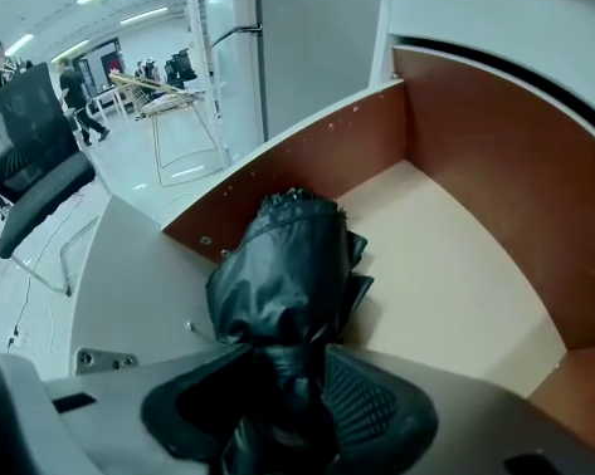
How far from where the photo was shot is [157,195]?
98.9cm

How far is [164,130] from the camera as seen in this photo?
1747 millimetres

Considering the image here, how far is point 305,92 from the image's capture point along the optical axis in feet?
1.371

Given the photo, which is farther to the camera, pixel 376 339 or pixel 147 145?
pixel 147 145

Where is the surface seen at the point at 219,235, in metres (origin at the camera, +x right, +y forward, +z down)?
(-0.080, 0.185, -0.002)

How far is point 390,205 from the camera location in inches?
7.28

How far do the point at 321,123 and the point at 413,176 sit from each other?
0.405 ft

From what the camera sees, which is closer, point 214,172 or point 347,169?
point 347,169

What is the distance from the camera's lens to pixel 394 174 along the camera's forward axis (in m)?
0.202

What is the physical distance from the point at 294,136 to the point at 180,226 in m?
0.130

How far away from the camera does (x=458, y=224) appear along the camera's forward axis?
0.498 feet

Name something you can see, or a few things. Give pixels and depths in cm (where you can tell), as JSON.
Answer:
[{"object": "open drawer", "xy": [496, 171]}, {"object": "black folded umbrella", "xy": [281, 273], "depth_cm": 11.5}]

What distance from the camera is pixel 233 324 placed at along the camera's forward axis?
4.29 inches

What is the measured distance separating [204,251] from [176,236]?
3.4 centimetres

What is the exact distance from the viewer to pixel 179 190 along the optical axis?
1.017 metres

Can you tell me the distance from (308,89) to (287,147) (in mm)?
404

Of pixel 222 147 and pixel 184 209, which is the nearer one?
pixel 184 209

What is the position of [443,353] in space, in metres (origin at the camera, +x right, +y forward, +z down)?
(0.112, 0.109, 0.087)
